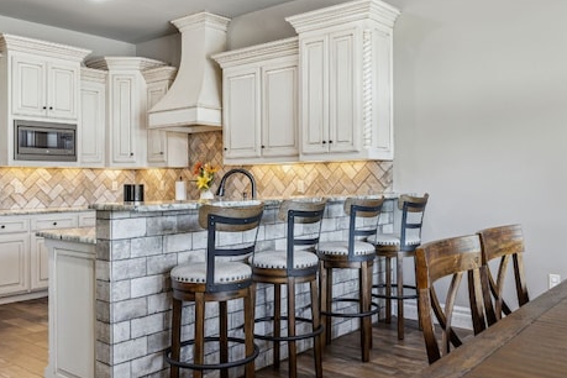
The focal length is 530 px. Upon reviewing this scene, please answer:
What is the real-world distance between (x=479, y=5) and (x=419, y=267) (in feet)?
10.8

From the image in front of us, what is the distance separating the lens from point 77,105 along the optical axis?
19.1 ft

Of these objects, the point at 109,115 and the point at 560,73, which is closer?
the point at 560,73

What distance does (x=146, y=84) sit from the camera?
6.29 m

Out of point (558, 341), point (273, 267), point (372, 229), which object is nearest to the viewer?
point (558, 341)

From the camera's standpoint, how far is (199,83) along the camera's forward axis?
17.9 ft

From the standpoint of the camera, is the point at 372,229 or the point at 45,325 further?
the point at 45,325

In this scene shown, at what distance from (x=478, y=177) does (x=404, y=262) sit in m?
0.95

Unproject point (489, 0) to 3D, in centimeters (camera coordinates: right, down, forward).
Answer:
(156, -143, 398)

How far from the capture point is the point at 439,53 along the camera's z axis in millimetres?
4238

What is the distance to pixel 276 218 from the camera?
3.44 meters

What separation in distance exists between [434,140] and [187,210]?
233cm

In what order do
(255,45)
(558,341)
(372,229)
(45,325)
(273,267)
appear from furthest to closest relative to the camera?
(255,45), (45,325), (372,229), (273,267), (558,341)

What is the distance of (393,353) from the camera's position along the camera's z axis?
3.56m

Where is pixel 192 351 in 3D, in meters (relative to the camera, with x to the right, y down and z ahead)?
(-0.49, 0.88, 2.89)

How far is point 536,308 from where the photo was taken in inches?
62.6

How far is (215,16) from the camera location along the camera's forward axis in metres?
5.56

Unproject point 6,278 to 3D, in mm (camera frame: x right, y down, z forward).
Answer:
(-2653, 857, 5108)

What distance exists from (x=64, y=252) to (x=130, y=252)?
1.61ft

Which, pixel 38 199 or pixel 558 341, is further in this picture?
pixel 38 199

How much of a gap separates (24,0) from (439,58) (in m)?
3.95

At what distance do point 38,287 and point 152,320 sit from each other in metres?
3.19

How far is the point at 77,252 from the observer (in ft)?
9.09
